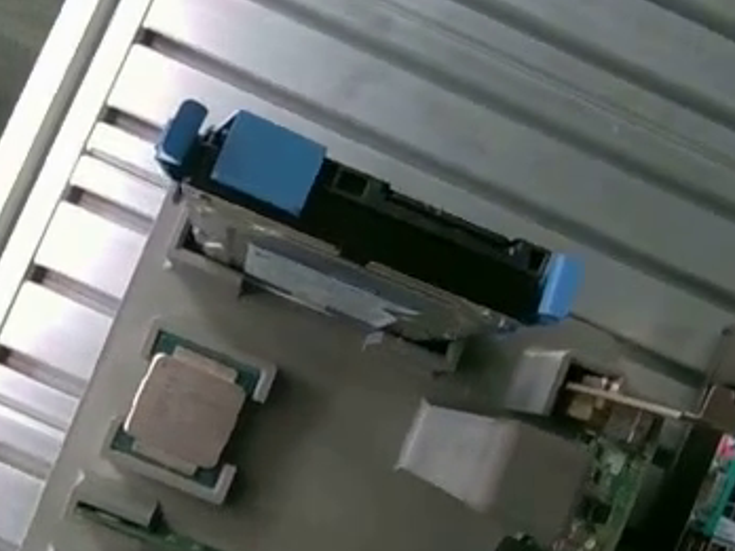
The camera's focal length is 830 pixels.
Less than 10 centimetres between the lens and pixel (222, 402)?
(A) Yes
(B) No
(B) No
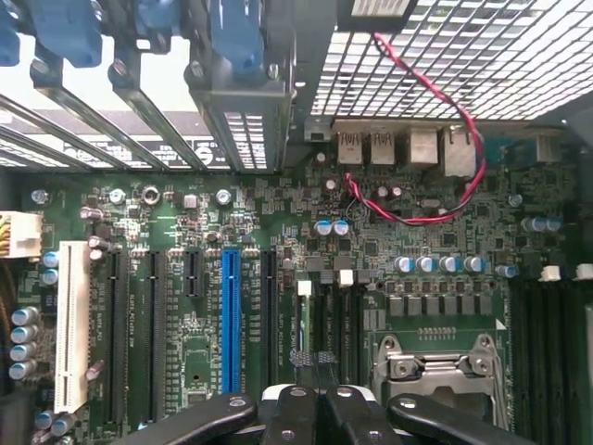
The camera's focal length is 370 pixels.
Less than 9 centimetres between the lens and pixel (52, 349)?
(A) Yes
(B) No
(B) No
